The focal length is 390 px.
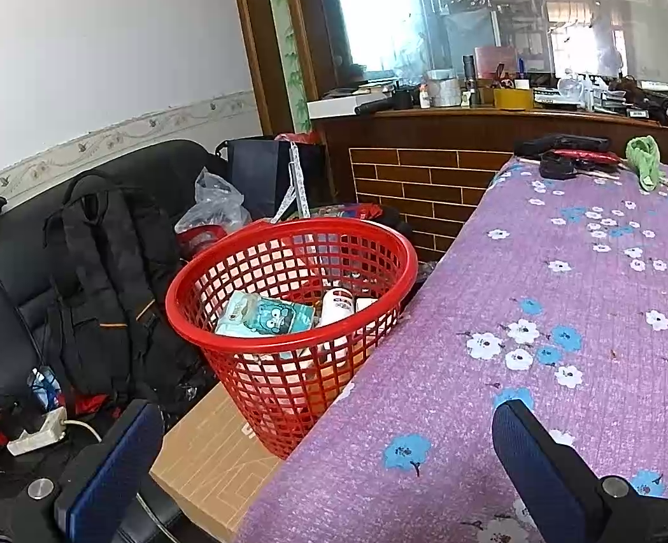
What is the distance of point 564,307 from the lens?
266mm

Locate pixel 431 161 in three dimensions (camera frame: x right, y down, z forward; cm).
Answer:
(28.0, -31.7, 107.3)

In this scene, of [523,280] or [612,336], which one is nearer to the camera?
[612,336]

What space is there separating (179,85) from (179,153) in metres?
0.39

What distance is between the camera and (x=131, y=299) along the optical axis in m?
0.74

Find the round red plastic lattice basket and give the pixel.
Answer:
[293,305]

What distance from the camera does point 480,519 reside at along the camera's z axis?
0.437 feet

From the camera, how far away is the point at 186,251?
0.99m

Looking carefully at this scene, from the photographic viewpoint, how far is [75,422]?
0.63 metres

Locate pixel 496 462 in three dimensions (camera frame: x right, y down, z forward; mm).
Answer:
(79, 91, 162)

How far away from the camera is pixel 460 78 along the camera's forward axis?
40.39 inches

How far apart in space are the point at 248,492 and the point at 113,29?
153.1 centimetres

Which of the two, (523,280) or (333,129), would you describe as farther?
(333,129)

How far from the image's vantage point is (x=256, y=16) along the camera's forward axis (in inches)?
49.47

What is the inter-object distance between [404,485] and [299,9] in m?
1.38

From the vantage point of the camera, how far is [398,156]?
1141 millimetres

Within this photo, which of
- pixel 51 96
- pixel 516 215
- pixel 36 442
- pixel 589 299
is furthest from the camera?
pixel 51 96

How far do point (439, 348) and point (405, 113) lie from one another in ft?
3.12

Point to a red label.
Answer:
(339,305)
